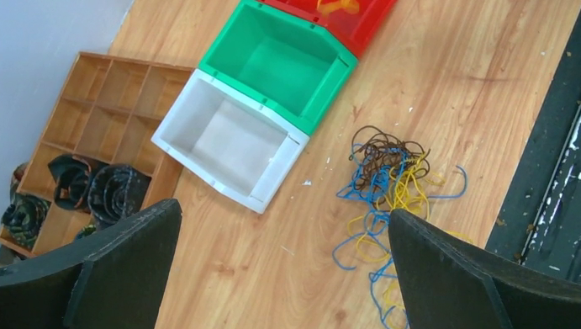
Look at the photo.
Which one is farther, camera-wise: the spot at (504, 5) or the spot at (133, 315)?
The spot at (504, 5).

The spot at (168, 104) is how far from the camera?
0.600 metres.

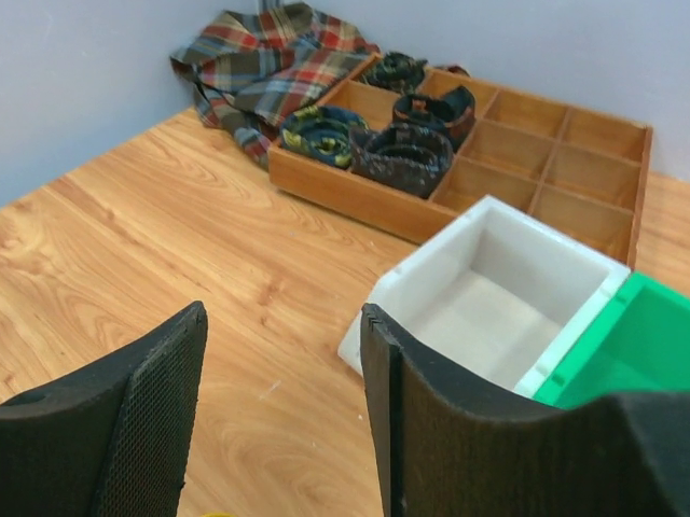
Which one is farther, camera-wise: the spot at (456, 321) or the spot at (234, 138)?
The spot at (234, 138).

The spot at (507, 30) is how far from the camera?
0.579 metres.

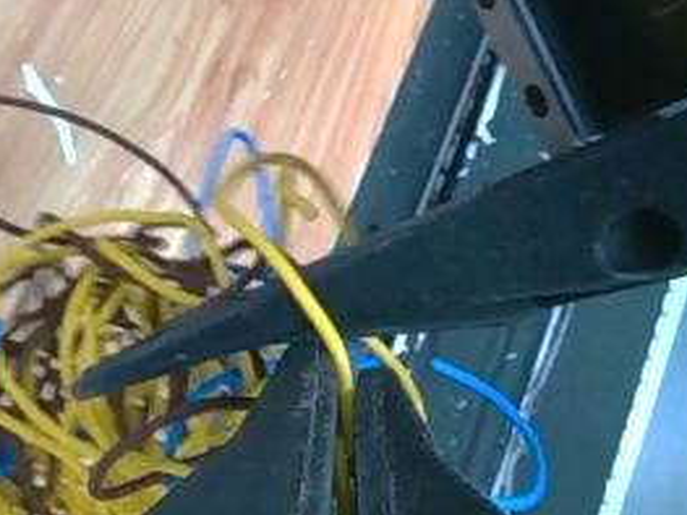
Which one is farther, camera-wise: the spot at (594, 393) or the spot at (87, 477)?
The spot at (594, 393).

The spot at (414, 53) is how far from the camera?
0.435 metres.

